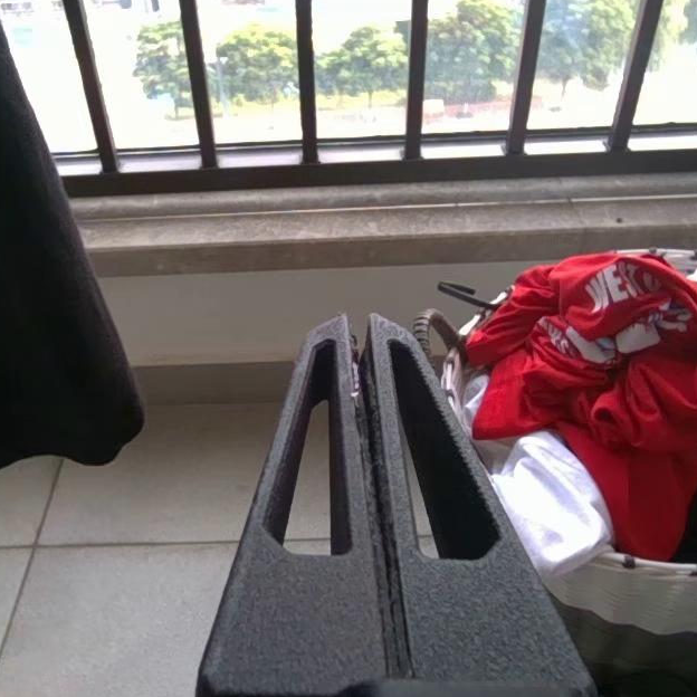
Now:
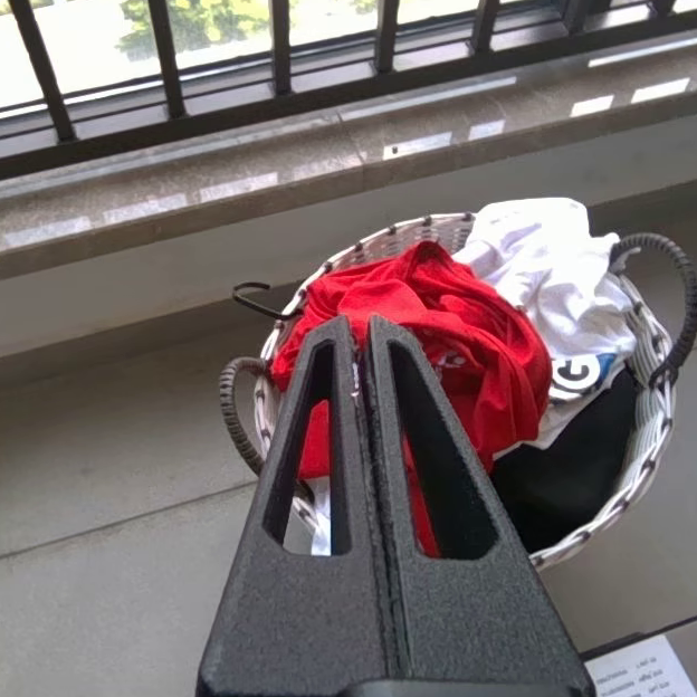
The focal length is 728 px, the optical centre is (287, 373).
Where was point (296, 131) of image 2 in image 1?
[520, 202]
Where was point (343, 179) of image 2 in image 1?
[561, 239]
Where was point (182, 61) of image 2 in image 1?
[426, 124]
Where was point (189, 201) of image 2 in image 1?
[406, 231]
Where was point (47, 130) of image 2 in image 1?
[294, 154]
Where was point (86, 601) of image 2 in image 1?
[209, 606]
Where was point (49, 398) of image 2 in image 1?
[226, 417]
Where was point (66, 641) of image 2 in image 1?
[179, 639]
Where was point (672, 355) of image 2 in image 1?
out of view
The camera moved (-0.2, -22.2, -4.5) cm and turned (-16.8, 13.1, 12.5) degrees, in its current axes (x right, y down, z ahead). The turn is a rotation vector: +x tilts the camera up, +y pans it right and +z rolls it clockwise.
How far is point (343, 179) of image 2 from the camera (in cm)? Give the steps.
Match in image 1: (561, 239)
Lens distortion: small
Corrected for the turn = (561, 239) rotated by (16.8, -13.1, -12.5) degrees = (342, -30)
Disparity in y = -30 - 179 = -209 px
Pixels from centre = -30 - 373 = -403 px
Depth = (focal length · move down - pixels from centre · move ahead) / disparity = (728 · (-22.2) - (-403) · (-4.5)) / (-209) = (-16161.6 - 1813.5) / (-209) = -17975.1 / (-209) = 86.0 cm
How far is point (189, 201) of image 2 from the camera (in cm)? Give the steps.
Match in image 1: (406, 231)
Lens distortion: small
Corrected for the turn = (406, 231) rotated by (16.8, -13.1, -12.5) degrees = (180, -16)
Disparity in y = -16 - 201 = -217 px
Pixels from centre = -16 - 373 = -389 px
Depth = (focal length · move down - pixels from centre · move ahead) / disparity = (728 · (-22.2) - (-389) · (-4.5)) / (-217) = (-16161.6 - 1750.5) / (-217) = -17912.1 / (-217) = 82.5 cm
